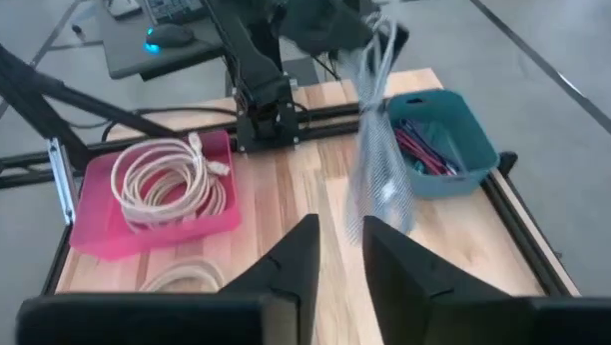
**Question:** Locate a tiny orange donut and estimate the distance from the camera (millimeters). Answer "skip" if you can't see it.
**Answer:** skip

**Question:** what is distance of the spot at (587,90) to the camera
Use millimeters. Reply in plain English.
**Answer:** The spot at (587,90) sits about 2027 mm away.

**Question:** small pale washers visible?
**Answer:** no

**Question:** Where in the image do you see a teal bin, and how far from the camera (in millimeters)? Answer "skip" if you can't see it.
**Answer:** (460,141), 613 mm

